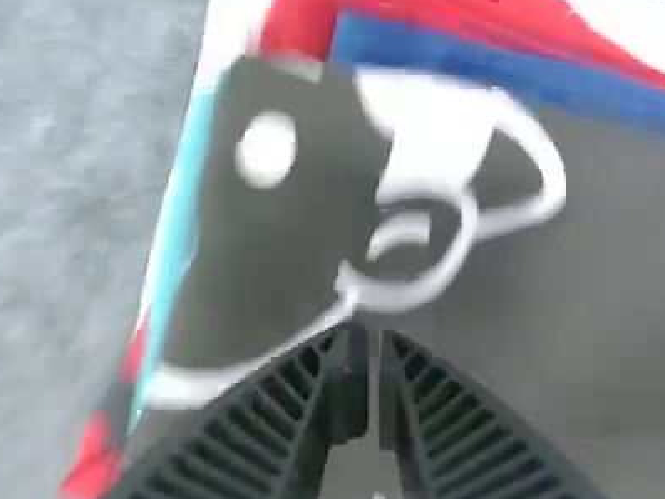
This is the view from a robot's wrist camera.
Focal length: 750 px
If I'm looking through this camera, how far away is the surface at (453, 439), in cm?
10.3

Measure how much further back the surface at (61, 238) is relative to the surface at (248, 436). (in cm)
11.7

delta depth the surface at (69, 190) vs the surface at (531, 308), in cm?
4.6

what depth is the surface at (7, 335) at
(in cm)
22.0

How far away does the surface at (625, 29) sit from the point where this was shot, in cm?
20.4

